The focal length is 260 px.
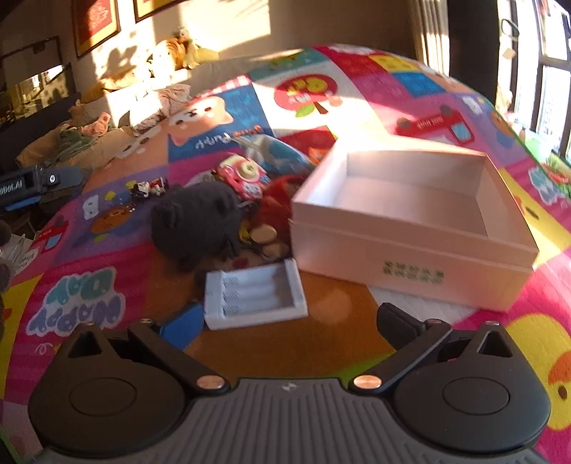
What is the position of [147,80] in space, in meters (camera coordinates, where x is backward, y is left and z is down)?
(-1.306, 0.917, -1.036)

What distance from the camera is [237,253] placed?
239 mm

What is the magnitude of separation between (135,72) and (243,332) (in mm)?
1835

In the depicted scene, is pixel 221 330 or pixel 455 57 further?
pixel 455 57

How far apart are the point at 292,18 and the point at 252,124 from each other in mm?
1139

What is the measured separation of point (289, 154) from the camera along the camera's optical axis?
29.4 cm

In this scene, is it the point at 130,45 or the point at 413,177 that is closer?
the point at 413,177

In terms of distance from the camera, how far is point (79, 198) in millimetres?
388

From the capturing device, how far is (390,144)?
30.9cm

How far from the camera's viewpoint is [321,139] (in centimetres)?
43.6

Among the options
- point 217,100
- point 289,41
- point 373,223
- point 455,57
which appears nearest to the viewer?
point 373,223

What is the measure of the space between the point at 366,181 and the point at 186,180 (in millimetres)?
279

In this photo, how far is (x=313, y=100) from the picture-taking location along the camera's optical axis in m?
0.470

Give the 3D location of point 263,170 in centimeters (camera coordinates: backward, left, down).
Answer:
(-29.2, 2.8, -7.8)

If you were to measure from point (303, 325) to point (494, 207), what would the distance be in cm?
24.2

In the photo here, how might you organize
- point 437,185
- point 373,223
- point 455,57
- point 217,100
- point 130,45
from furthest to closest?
point 130,45 → point 455,57 → point 217,100 → point 437,185 → point 373,223

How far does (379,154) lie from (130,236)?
1.117 ft

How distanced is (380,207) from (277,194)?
12.7cm

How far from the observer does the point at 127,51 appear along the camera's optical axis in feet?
4.400

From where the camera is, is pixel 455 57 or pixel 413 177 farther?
pixel 455 57

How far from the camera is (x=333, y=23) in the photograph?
1020 millimetres

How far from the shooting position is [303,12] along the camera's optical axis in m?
1.018

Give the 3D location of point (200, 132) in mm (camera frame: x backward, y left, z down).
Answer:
(-456, 168, -205)
